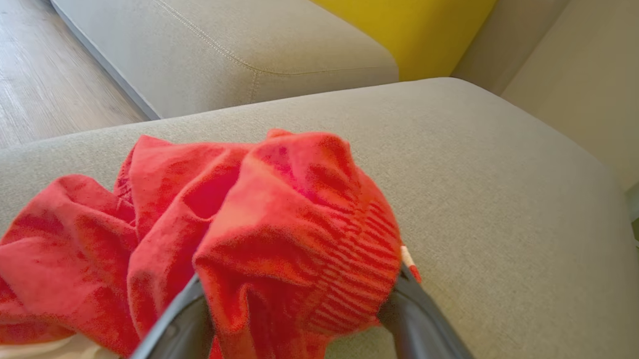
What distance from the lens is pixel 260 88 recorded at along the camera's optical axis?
485mm

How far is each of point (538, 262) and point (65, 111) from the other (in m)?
0.98

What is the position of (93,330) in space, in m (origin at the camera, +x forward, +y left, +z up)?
(0.116, 0.093, -0.063)

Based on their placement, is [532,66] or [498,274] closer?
[498,274]

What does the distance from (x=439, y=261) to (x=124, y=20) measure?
80.5 cm

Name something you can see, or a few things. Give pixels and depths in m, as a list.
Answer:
- grey seat (521, 215): 0.322 m

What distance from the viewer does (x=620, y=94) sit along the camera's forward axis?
95.5cm

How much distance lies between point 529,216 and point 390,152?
6.18 inches

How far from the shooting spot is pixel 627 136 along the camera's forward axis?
0.97m

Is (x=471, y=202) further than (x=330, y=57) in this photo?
No

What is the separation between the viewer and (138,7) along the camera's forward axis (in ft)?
2.00

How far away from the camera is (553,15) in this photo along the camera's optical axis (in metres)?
0.91

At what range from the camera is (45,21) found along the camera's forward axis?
101.1cm

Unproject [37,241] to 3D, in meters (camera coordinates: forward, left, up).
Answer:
(0.121, 0.122, -0.027)

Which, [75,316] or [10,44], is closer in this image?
[75,316]

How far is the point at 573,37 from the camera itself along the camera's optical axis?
0.98 m

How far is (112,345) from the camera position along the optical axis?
118mm

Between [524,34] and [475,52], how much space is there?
0.435 feet
